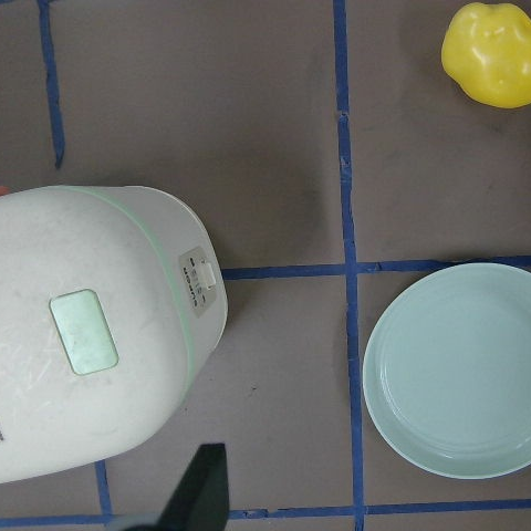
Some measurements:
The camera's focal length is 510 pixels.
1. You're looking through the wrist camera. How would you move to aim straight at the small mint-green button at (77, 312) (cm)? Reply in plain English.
Approximately 15.3 centimetres to the left and 2.0 centimetres up.
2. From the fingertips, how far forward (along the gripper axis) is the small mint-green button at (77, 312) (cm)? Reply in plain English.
11.7 centimetres from the fingertips.
